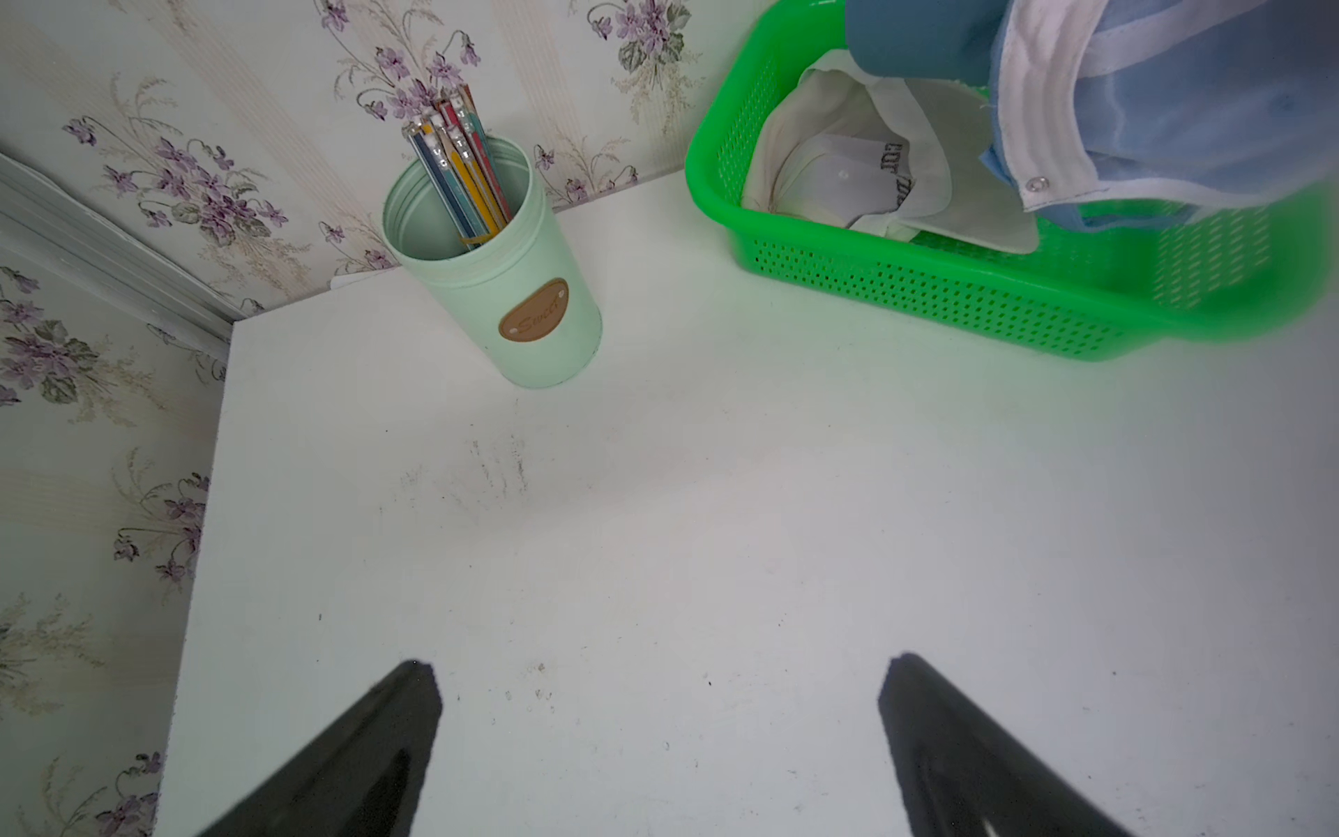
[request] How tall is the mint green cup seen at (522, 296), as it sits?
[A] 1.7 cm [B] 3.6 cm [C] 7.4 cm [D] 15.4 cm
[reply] D
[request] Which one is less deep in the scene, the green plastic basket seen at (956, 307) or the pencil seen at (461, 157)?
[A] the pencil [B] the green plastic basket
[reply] A
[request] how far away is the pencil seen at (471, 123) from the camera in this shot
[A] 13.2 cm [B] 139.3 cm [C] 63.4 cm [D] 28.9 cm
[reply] D
